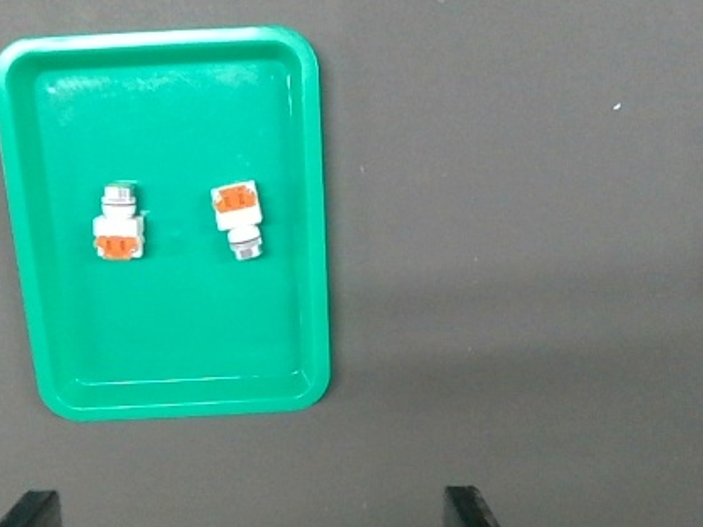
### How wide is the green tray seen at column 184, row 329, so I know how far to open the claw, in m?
~0.261 meters

